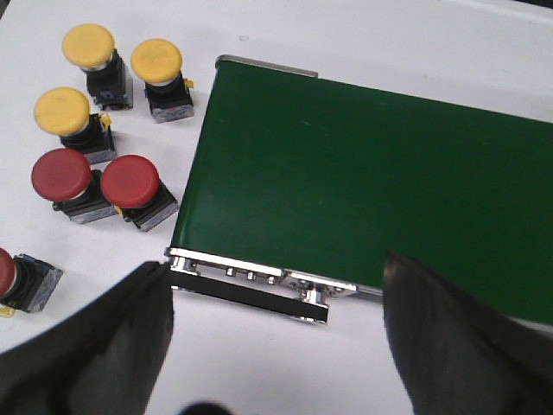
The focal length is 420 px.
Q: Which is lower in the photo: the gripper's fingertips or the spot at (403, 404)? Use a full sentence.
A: In the photo, the spot at (403, 404) appears lower than the gripper's fingertips.
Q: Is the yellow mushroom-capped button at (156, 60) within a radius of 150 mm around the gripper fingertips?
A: no
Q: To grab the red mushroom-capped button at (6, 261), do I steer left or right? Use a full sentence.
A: Horizontally, the red mushroom-capped button at (6, 261) is offset from the gripper to the left.
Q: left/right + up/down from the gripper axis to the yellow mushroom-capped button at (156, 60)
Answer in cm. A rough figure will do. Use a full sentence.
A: Move the gripper 9 cm to the left and 5 cm up.
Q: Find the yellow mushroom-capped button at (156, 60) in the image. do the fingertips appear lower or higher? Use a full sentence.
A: In the image, the fingertips appear lower than the yellow mushroom-capped button at (156, 60).
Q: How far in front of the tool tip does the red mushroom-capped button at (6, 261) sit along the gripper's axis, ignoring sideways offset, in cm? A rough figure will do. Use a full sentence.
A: Looking down the gripper's axis, the fingertips are behind the red mushroom-capped button at (6, 261) by 14 cm.
